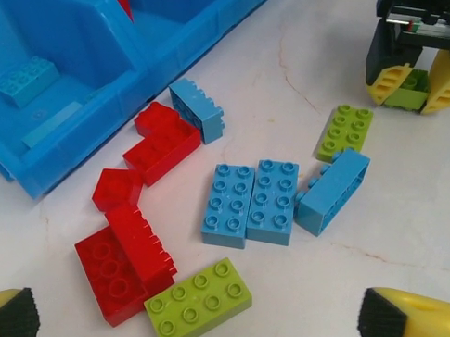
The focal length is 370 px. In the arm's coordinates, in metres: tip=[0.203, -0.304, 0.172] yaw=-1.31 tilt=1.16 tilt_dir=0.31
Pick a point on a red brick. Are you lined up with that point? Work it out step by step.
Red brick: pixel (125, 260)
Where the gripper would land, going straight down: below the picture
Gap right in the picture ≈ -0.064 m
Gap up in the picture ≈ 0.084 m
Picture right, in the arm's axes = (cos(yaw), sin(yaw)) = (cos(-1.31), sin(-1.31)) = (0.258, -0.966)
Picture up, in the arm's axes = (-sin(yaw), cos(yaw)) = (0.966, 0.258)
Move = gap right × picture right + gap up × picture up = -0.064 × (0.258, -0.966) + 0.084 × (0.966, 0.258) = (0.065, 0.083) m
Target = tip + move = (0.203, -0.304) + (0.065, 0.083) = (0.268, -0.221) m
Distance to move = √(0.065² + 0.083²) = 0.105 m
Lined up (within 0.02 m)? 0.105 ≥ 0.02, so no
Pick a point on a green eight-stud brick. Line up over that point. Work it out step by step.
Green eight-stud brick: pixel (199, 302)
Where the gripper would land, going straight down: below the picture
Gap right in the picture ≈ -0.014 m
Gap up in the picture ≈ 0.053 m
Picture right, in the arm's axes = (cos(yaw), sin(yaw)) = (cos(-1.31), sin(-1.31)) = (0.258, -0.966)
Picture up, in the arm's axes = (-sin(yaw), cos(yaw)) = (0.966, 0.258)
Move = gap right × picture right + gap up × picture up = -0.014 × (0.258, -0.966) + 0.053 × (0.966, 0.258) = (0.048, 0.027) m
Target = tip + move = (0.203, -0.304) + (0.048, 0.027) = (0.251, -0.277) m
Distance to move = √(0.048² + 0.027²) = 0.055 m
Already lined up (within 0.02 m)? 0.055 ≥ 0.02, so no
